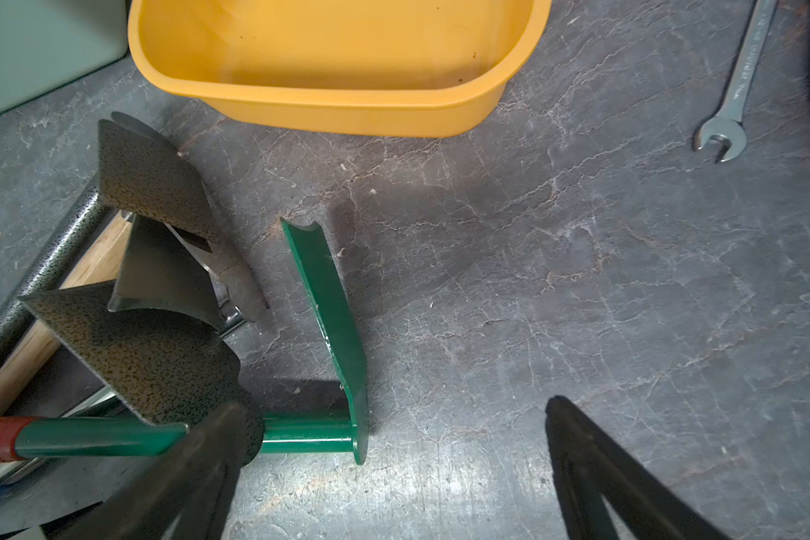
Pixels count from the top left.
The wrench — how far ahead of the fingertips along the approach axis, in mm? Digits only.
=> 137
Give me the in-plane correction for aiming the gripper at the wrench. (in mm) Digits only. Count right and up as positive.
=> [195, 63]
